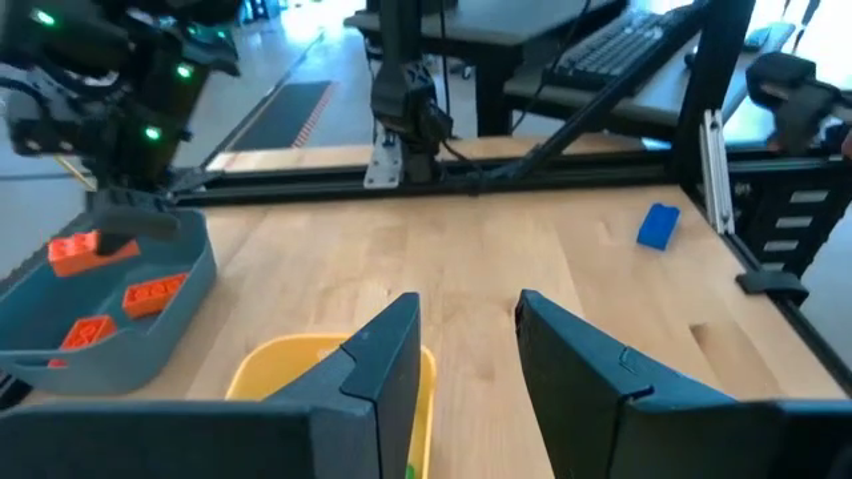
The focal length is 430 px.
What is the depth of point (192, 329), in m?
0.458
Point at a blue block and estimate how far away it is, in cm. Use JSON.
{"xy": [660, 220], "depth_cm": 51.3}
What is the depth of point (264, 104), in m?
3.281
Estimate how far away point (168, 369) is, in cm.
41.9
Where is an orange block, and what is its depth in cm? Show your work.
Location: (149, 294)
Opposite edges: (122, 304), (178, 290)
Span in the image = √((178 − 122)² + (304 − 290)²) = 58 px
Physical span ≈ 5.9 cm
Distance = focal length × physical span / span in the image = 430 × 5.9 / 58 = 43.7 cm
